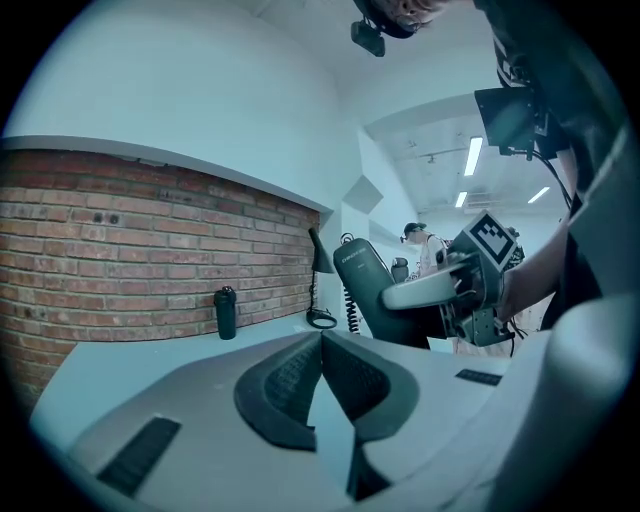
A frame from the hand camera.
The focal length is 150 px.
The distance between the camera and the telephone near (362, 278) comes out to 17.3cm.
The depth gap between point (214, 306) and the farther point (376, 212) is 97.4cm.
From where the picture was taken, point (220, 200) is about 57.0cm away.
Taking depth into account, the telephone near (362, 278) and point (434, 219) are 633.6cm apart.
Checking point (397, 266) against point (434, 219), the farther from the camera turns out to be point (434, 219).
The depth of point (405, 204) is 300.6cm.
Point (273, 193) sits 71.2cm from the camera.
